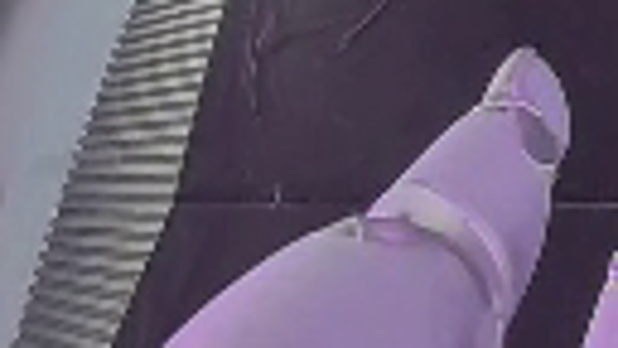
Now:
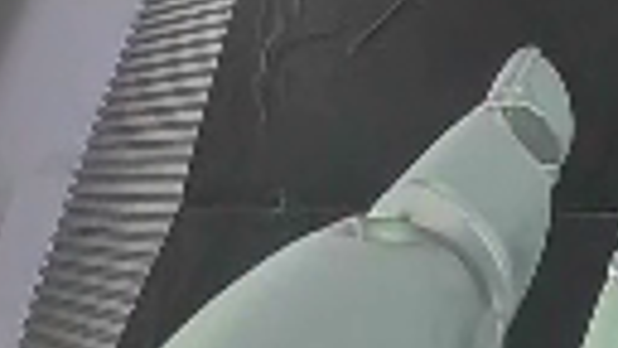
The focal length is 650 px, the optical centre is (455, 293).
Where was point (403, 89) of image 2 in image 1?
[394, 83]
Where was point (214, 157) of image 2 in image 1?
[207, 153]
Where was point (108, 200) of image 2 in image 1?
[102, 199]
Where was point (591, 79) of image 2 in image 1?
[585, 75]
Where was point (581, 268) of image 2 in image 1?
[578, 265]
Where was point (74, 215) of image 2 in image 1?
[68, 214]
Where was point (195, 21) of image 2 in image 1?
[187, 18]
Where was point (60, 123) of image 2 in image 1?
[52, 123]
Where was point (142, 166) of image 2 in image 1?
[135, 164]
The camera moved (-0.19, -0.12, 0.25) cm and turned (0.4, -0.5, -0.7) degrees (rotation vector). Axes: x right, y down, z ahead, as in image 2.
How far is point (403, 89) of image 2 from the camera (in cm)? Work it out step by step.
Match in image 1: (394, 83)
Lens distortion: too large to triangulate
Depth ≈ 92.1 cm
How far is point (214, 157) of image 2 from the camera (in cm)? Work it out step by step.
Match in image 1: (207, 153)
Lens distortion: too large to triangulate
Depth ≈ 110.6 cm
